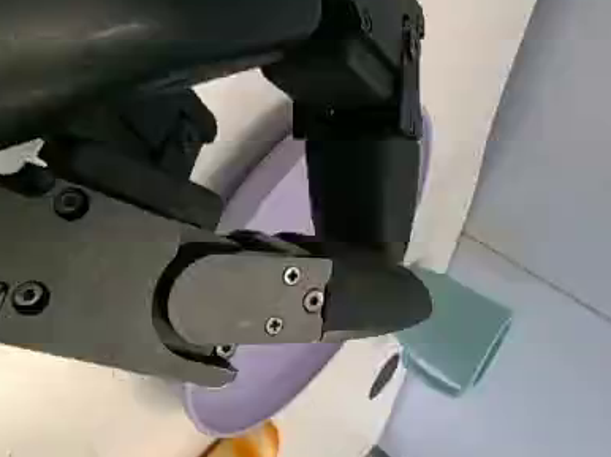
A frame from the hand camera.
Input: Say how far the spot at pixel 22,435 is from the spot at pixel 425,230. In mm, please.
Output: 353
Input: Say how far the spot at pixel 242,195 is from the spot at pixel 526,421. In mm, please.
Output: 498
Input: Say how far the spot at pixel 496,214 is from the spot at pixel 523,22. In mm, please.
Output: 177
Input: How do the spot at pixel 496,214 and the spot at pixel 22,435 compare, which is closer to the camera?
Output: spot at pixel 22,435
